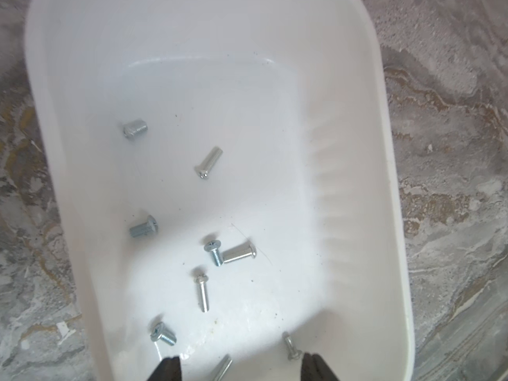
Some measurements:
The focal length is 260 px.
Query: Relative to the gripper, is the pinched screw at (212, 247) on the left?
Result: Yes
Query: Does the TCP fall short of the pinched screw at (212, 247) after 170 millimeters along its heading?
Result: No
